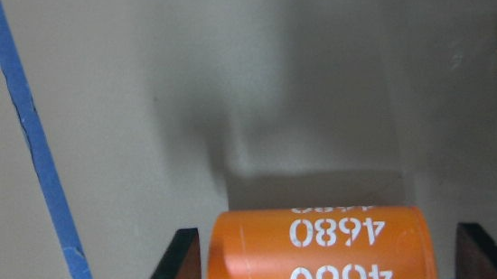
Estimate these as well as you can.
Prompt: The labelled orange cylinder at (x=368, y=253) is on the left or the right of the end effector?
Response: Right.

